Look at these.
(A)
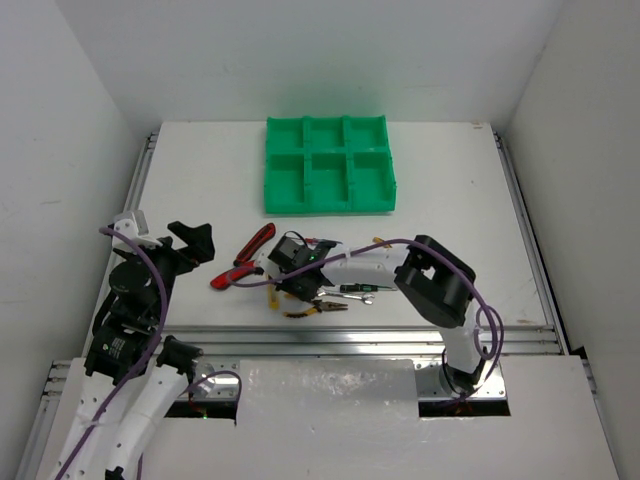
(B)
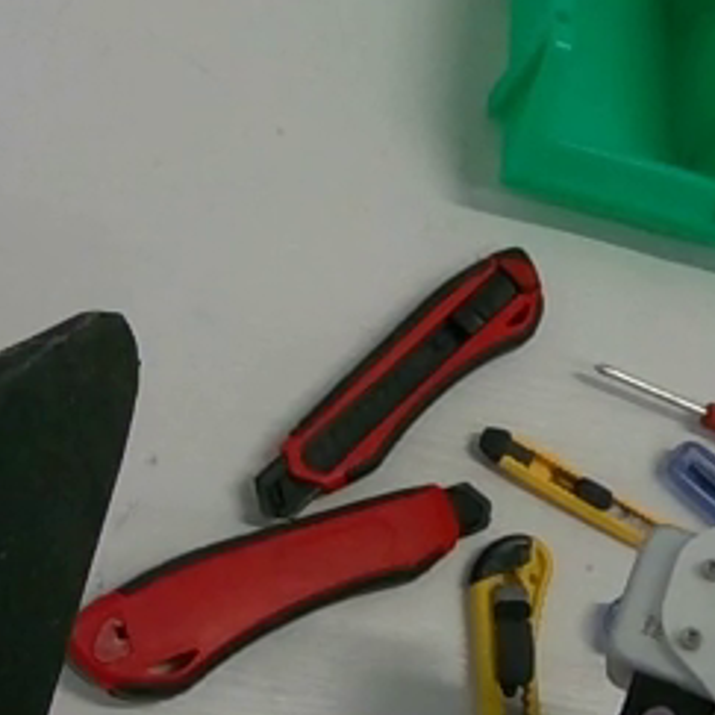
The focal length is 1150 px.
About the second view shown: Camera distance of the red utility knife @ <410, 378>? Around 17.4 inches.
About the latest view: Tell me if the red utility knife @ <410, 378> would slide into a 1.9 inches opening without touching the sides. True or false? True.
